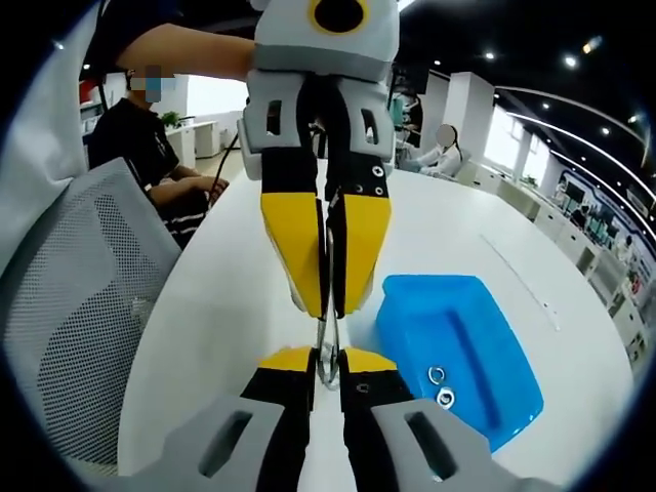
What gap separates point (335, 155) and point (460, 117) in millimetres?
4423

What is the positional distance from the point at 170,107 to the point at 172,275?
16.922ft

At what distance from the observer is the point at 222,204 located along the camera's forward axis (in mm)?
374

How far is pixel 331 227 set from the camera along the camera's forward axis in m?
0.092

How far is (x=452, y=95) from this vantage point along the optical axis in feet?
9.639

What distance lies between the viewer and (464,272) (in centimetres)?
29.7

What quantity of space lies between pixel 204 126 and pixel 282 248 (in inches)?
170.32

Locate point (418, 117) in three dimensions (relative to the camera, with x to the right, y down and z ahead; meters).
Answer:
(0.974, -1.463, 1.900)

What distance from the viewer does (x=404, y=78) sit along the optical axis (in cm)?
137.9

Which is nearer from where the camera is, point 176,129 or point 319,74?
point 319,74

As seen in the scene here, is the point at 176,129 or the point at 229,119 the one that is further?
the point at 229,119

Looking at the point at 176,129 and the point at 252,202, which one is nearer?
the point at 252,202

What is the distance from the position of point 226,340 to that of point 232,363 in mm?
23

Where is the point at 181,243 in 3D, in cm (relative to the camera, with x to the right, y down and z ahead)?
(-52.4, -2.8, 64.3)

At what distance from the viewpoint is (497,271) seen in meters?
0.312

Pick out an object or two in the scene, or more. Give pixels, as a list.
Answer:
- tweezers (325, 342)

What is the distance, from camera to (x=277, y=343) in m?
0.175

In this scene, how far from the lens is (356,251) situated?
0.270 ft
